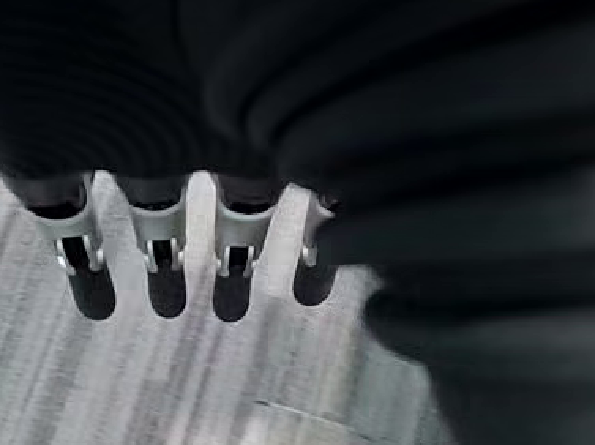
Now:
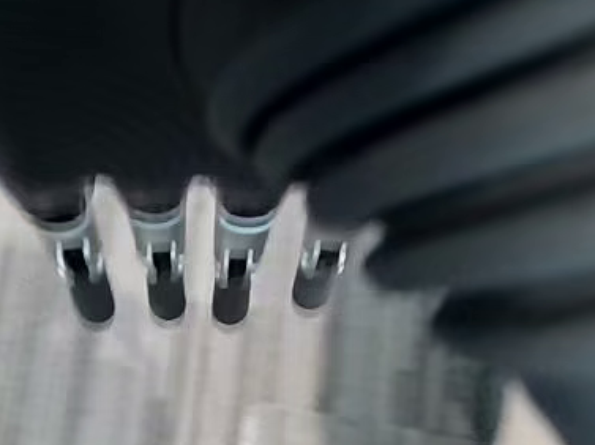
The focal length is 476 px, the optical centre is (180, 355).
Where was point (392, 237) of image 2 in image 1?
on the gripper
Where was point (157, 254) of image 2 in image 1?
on the gripper
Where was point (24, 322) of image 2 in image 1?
[21, 277]
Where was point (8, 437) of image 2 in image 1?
out of view
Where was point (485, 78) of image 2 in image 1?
on the gripper
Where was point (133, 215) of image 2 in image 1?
on the gripper
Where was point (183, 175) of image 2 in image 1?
on the gripper
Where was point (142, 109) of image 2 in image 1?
on the gripper
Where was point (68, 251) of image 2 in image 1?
on the gripper
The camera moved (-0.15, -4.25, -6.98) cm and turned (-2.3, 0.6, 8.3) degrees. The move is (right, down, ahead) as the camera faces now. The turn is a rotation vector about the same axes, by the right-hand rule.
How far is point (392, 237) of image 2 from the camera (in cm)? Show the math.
Same point in image 1: it moves with the camera, so can't triangulate
Depth ≈ 7.3 cm
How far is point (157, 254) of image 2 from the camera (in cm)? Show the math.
Same point in image 1: it moves with the camera, so can't triangulate
Depth ≈ 14.1 cm
